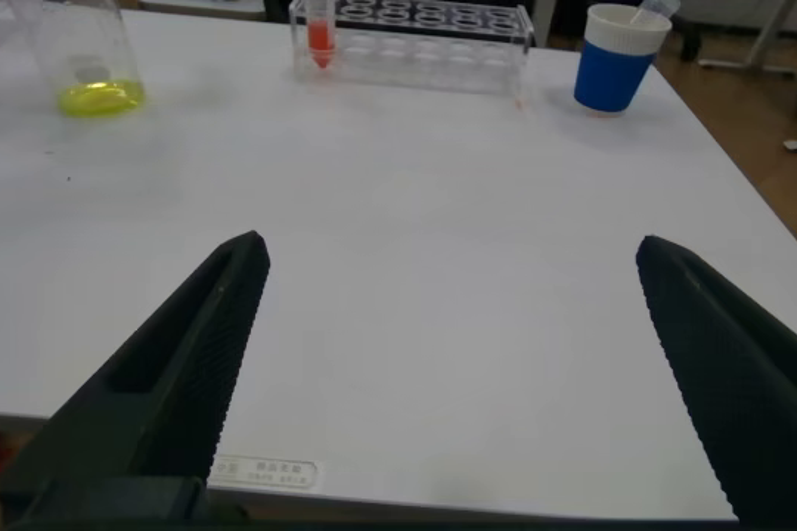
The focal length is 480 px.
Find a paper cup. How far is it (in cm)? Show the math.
Location: (622, 43)
Endpoints: (582, 53), (650, 64)
Span in the image = √((650 - 582)² + (64 - 53)²) = 69 px
True span ≈ 6.6 cm
Distance from the camera = focal length · true span / span in the image = 480 · 6.6 / 69 = 45.9 cm
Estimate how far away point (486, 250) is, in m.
0.336
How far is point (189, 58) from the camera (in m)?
0.525
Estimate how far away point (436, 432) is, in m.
0.237
